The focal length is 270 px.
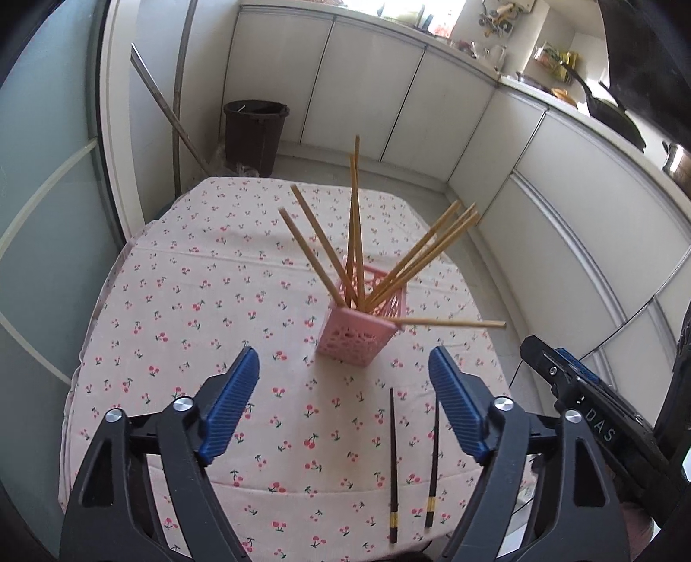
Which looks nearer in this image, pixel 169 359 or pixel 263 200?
pixel 169 359

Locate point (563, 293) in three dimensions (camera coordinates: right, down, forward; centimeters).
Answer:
(68.2, 3.5, 62.5)

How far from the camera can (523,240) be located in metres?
0.816

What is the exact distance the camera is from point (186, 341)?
0.278 metres

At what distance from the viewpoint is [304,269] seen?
0.405m

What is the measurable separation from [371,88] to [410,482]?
1.285m

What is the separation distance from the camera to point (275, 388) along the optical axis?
0.278 meters

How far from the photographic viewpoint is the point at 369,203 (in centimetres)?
57.3

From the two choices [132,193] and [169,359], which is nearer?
[169,359]

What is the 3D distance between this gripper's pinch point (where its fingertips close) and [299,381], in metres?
0.189

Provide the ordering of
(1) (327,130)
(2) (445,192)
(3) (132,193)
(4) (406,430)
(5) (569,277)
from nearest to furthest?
1. (4) (406,430)
2. (3) (132,193)
3. (5) (569,277)
4. (1) (327,130)
5. (2) (445,192)

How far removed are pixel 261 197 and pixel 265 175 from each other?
0.633 metres

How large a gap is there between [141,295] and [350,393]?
1.022 feet

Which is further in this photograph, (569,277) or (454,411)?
(569,277)

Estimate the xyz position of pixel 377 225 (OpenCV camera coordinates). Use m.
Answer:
(0.065, -0.115, 0.526)

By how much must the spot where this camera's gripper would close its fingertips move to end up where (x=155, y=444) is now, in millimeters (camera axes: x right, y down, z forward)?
(-57, 14, -77)

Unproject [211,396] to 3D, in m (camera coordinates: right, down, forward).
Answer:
(-0.044, 0.038, 0.075)

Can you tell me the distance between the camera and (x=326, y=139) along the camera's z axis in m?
1.129

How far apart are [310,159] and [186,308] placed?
1.113 meters

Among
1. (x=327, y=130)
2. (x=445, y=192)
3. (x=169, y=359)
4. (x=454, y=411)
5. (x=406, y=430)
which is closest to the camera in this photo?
(x=454, y=411)

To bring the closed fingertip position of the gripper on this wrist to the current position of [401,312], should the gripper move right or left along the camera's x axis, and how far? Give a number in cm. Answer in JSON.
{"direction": "right", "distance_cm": 5.8}

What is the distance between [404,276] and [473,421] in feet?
0.744

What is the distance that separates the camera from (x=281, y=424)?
0.829 feet

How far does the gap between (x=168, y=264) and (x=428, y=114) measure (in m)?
1.225

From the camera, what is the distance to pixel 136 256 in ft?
1.069

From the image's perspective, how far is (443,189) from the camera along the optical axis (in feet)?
4.532

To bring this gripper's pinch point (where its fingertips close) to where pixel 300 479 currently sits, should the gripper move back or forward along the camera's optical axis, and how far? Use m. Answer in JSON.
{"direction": "forward", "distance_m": 0.088}
